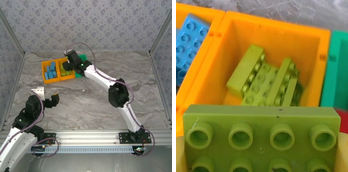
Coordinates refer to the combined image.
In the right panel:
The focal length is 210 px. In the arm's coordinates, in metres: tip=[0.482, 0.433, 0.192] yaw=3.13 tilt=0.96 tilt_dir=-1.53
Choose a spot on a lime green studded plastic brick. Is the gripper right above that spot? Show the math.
Lime green studded plastic brick: pixel (262, 139)
Going straight down, the gripper lands at: (259, 147)
Error right in the image ~ 0.002 m
Error up in the image ~ 0.001 m
Image right, in the arm's axes = (cos(yaw), sin(yaw)) = (cos(3.13), sin(3.13)) = (-1.000, 0.012)
Image up, in the arm's axes = (-sin(yaw), cos(yaw)) = (-0.012, -1.000)
Move = error right * image right + error up * image up = 0.002 * (-1.000, 0.012) + 0.001 * (-0.012, -1.000) = (-0.002, -0.001) m
New position = tip + move = (0.482, 0.433) + (-0.002, -0.001) = (0.480, 0.432) m
Length of the move = sqrt((-0.002)**2 + (-0.001)**2) = 0.002 m
Lined up (within 0.02 m)? 0.002 < 0.02, so yes
